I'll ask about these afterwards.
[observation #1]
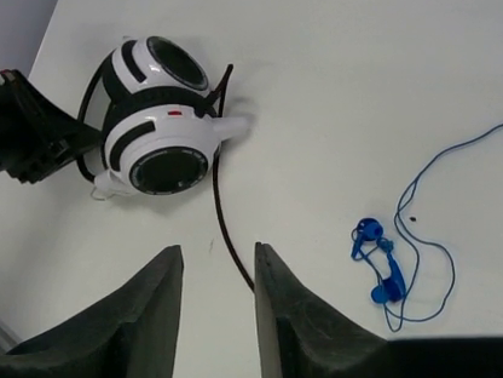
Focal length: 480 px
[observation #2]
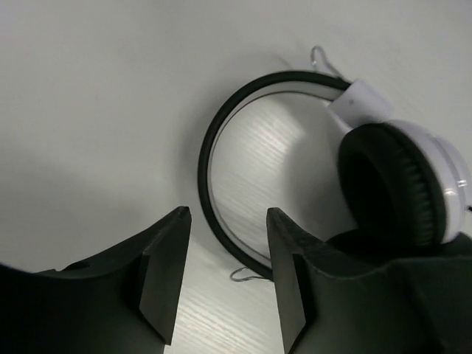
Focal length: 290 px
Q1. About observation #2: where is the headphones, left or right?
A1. right

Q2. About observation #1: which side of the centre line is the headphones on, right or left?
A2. left

